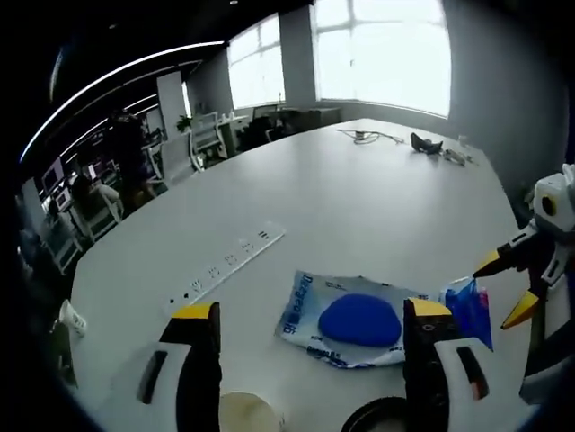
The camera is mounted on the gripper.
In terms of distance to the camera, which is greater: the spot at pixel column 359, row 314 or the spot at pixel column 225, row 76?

the spot at pixel column 225, row 76

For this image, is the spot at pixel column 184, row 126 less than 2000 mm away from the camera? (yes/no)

no

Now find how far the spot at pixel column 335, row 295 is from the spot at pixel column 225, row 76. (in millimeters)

4748 mm

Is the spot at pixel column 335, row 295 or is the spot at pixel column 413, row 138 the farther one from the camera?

the spot at pixel column 413, row 138

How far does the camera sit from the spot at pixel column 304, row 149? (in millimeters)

818 mm

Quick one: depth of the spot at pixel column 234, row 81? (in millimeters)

3024 mm

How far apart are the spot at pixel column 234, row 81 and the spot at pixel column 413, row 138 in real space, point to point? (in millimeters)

3977 mm

